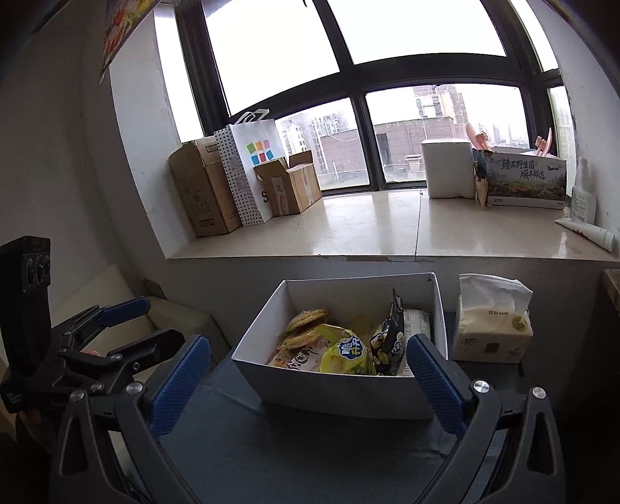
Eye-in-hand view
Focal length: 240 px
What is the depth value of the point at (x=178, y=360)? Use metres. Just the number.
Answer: 0.083
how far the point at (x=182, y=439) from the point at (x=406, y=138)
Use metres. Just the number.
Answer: 1.123
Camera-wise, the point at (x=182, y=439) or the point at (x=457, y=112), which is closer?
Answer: point at (x=182, y=439)
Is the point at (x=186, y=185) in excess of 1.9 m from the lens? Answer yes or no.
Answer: No.
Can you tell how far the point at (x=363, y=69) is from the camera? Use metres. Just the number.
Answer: 0.647
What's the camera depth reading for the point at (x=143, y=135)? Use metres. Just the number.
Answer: 0.705
